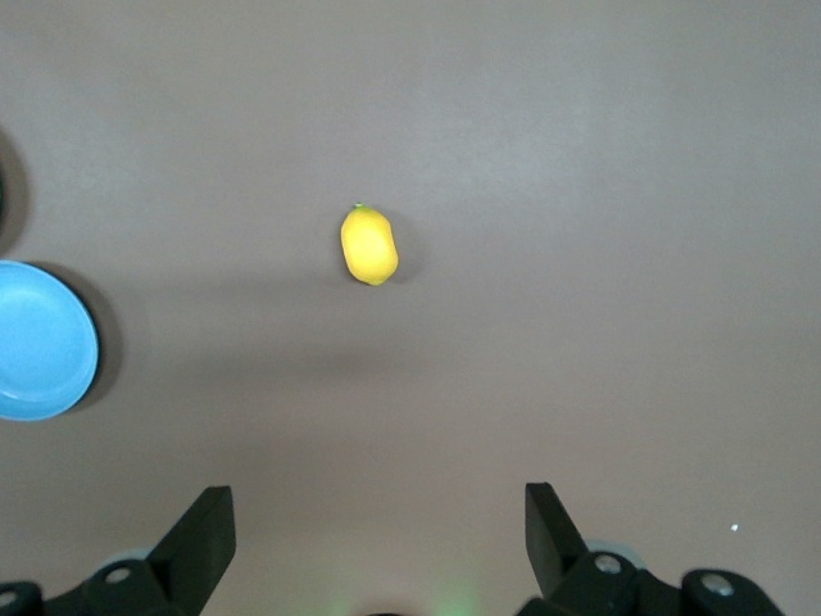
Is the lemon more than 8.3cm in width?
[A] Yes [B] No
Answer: B
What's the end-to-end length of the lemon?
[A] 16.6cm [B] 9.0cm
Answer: B
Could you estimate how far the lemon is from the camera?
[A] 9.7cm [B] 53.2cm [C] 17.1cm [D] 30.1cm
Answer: B
